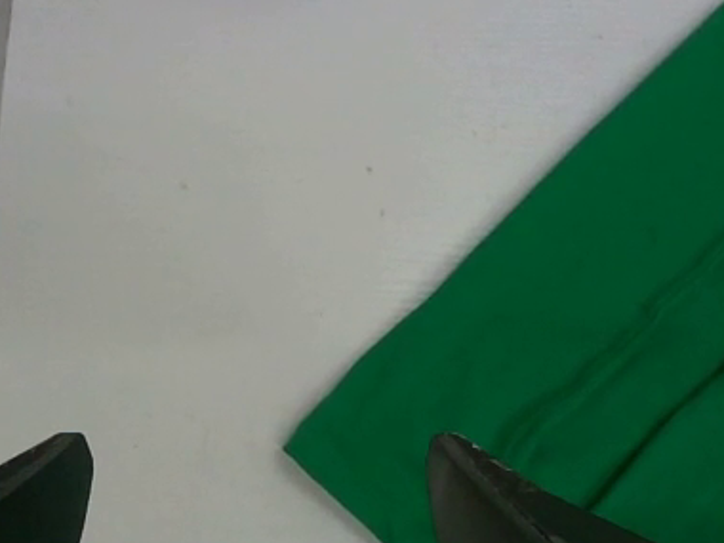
### The green cloth at column 665, row 340 is on the left or the right of the end effector?
right

### After going 34 centimeters forward, am I still short of the green cloth at column 665, row 340?
No.

